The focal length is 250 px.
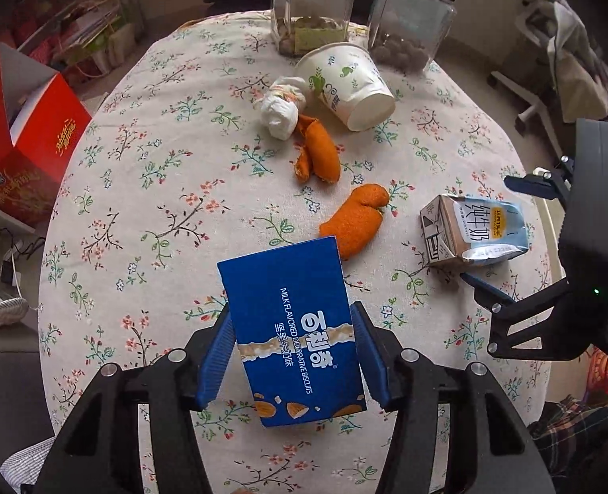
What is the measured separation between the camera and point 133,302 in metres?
0.15

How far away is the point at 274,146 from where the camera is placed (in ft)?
0.65

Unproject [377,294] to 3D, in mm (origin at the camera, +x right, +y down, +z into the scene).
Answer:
(54, 34, 172)

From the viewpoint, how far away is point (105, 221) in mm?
168

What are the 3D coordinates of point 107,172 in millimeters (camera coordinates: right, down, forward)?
(-198, -76, 181)

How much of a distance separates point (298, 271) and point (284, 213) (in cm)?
9.0

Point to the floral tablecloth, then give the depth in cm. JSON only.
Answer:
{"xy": [147, 207], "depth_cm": 17.5}

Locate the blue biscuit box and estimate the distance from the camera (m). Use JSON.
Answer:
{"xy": [294, 335], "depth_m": 0.100}

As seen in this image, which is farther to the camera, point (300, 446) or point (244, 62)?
point (244, 62)

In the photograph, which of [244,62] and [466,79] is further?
[466,79]

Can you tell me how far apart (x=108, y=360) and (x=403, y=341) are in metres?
0.24

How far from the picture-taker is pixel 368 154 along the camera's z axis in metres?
0.20

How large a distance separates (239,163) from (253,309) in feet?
0.44

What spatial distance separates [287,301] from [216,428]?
127mm

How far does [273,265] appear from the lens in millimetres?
102

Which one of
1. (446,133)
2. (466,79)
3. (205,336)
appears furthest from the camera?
(466,79)

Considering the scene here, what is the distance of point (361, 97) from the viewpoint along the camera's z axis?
0.544 ft

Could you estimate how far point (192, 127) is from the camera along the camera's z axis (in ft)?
0.65

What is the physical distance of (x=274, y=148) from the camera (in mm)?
198
